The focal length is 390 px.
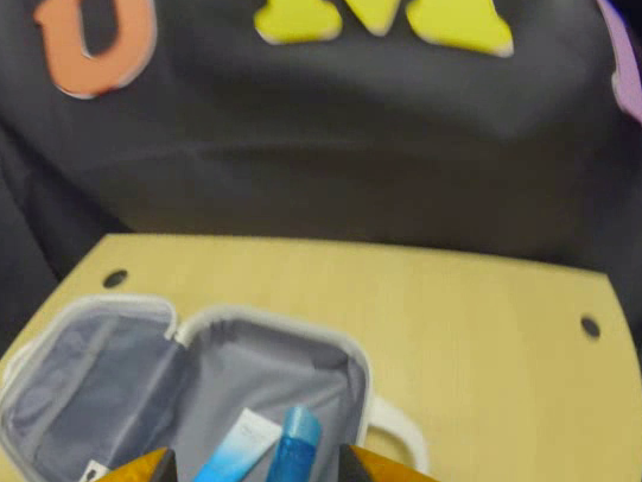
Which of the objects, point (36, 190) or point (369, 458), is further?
point (36, 190)

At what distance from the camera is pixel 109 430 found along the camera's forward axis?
28.0cm

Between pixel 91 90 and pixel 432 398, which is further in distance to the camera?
pixel 91 90

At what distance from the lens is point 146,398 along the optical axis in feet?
1.020

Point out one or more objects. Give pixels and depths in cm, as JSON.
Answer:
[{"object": "table", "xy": [501, 331], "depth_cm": 44.8}, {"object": "suitcase", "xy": [192, 414], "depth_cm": 34.3}, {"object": "blue bottle", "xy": [287, 468], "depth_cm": 27.8}, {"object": "tube", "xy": [230, 476], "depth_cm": 27.7}]

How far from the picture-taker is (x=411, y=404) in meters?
0.363

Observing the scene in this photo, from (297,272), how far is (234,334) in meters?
0.166

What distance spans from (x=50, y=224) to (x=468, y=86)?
2.411ft

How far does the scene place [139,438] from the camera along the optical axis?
28.5 centimetres

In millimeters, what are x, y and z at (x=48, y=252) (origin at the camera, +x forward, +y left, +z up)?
(638, 532, 1)

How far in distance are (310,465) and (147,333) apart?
0.238 m

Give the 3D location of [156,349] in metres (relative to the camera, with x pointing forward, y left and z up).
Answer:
(0.360, 0.168, -0.123)

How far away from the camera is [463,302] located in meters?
0.492

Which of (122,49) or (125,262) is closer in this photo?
(122,49)

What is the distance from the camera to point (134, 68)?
1.631 ft

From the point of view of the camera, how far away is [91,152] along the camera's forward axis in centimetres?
57.9

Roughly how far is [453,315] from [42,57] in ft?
2.483

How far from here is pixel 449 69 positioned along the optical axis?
42.2cm
